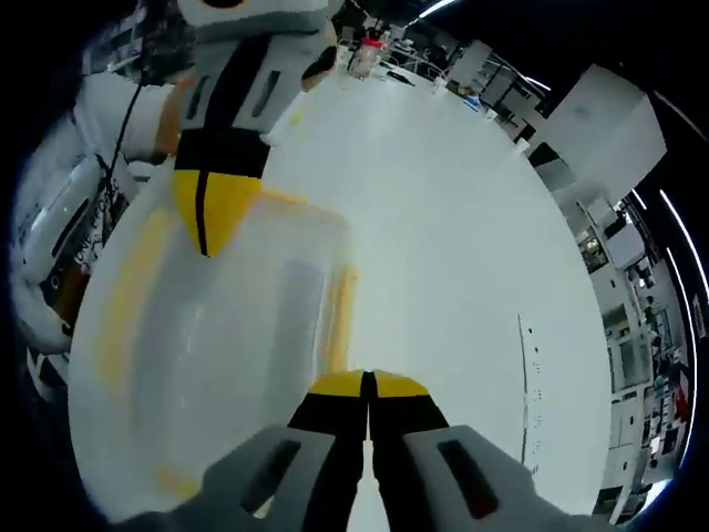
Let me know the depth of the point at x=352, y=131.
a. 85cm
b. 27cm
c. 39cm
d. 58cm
c.
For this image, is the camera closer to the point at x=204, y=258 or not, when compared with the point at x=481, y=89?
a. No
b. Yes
b.
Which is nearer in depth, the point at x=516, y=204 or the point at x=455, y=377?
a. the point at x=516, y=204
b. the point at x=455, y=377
b.
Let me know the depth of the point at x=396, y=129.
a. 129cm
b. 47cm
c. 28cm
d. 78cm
b.
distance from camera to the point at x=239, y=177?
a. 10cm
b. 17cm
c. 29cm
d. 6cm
a.
